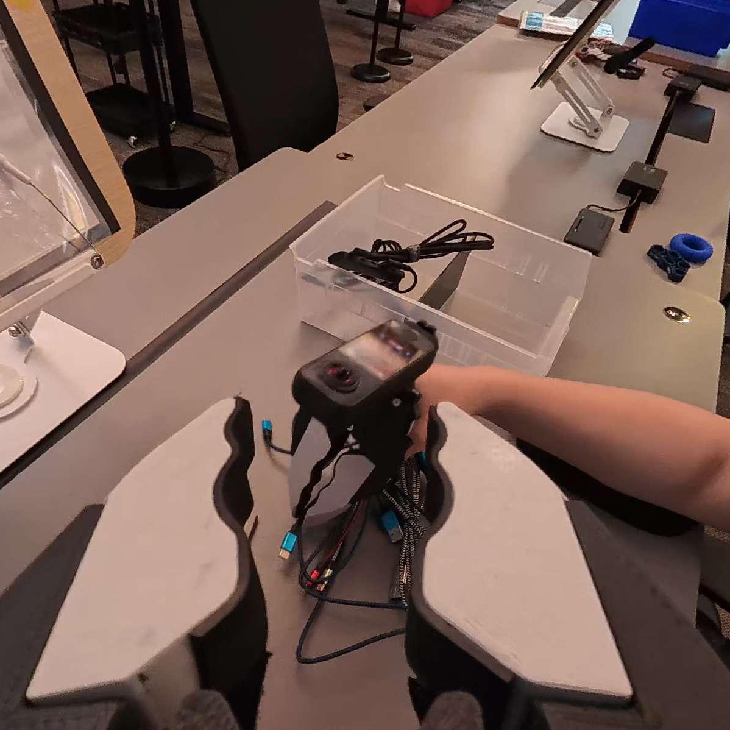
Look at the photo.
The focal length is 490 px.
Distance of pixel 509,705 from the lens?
5.7 cm
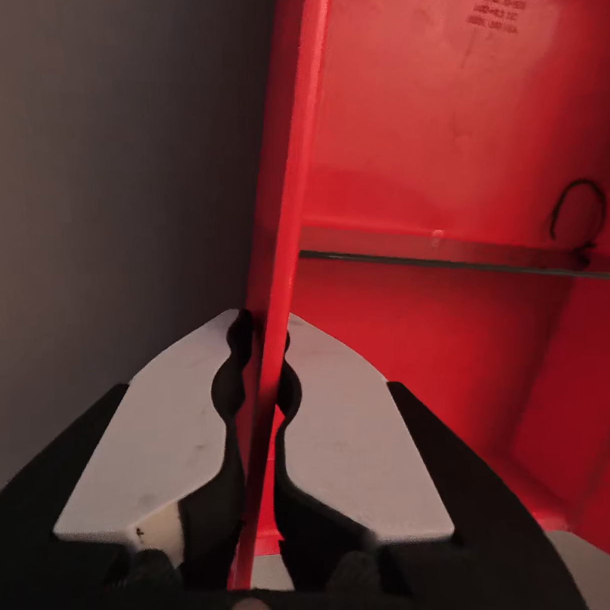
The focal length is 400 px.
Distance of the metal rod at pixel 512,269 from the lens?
17.9 cm
